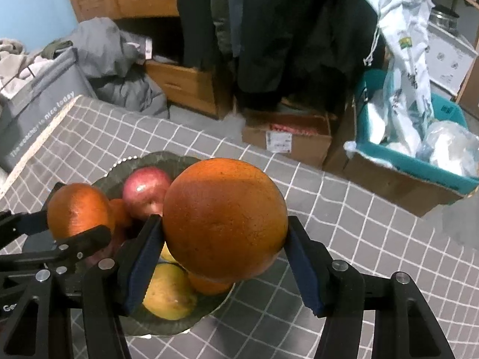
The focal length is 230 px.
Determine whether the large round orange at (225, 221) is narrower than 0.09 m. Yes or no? Yes.
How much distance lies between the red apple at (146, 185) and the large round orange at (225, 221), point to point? Around 0.198 m.
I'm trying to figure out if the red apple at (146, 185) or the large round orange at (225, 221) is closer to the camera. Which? The large round orange.
